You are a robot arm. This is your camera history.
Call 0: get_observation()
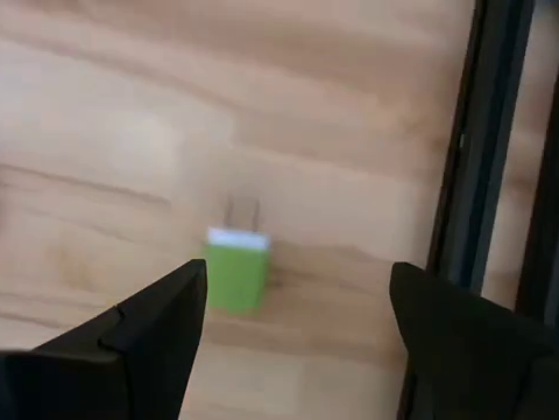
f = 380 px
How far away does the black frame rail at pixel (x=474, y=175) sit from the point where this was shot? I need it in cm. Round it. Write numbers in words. twenty centimetres
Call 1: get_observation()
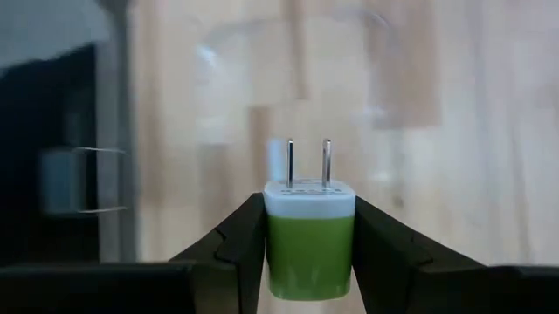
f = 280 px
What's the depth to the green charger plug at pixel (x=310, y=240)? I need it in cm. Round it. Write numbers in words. eight centimetres
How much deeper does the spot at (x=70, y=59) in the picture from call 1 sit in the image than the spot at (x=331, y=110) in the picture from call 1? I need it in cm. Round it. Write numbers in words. four centimetres
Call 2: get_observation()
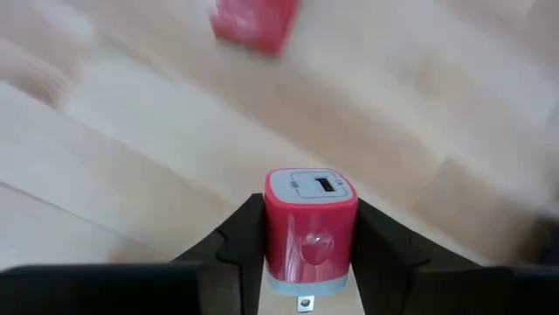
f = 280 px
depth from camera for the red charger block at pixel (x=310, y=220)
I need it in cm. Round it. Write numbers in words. eight centimetres
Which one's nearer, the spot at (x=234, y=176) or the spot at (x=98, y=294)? the spot at (x=98, y=294)
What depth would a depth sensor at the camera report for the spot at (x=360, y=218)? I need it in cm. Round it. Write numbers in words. nine centimetres
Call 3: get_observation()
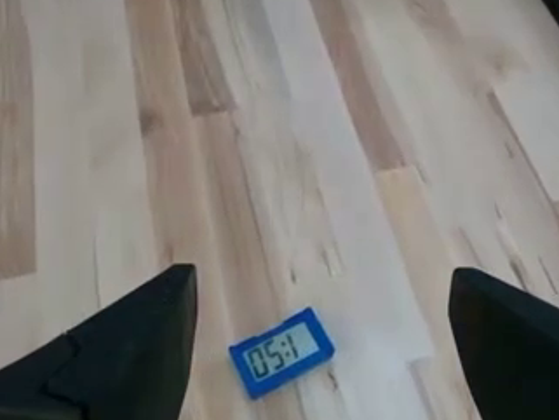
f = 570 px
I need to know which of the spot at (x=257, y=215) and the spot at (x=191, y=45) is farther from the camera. the spot at (x=191, y=45)
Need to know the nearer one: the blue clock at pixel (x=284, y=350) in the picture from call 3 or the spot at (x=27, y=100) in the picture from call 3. the blue clock at pixel (x=284, y=350) in the picture from call 3
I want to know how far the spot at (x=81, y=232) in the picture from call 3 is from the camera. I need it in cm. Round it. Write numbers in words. forty-two centimetres
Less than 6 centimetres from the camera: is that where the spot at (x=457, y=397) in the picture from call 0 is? nope
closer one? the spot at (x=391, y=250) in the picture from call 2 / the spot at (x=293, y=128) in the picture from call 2 the spot at (x=391, y=250) in the picture from call 2
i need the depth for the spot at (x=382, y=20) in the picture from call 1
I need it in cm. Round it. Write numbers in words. twenty centimetres
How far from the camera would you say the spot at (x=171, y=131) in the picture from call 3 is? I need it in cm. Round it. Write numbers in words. forty-seven centimetres
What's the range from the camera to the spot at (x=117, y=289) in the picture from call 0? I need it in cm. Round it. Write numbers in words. nineteen centimetres
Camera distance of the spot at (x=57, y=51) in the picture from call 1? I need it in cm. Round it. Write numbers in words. twenty-five centimetres
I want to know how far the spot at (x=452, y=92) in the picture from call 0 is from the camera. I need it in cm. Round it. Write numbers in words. twenty-one centimetres
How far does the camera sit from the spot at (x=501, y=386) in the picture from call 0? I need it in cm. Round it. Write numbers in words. seven centimetres
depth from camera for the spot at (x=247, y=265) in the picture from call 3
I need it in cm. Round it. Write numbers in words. forty-one centimetres
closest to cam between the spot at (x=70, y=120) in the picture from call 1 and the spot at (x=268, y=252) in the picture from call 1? the spot at (x=268, y=252) in the picture from call 1
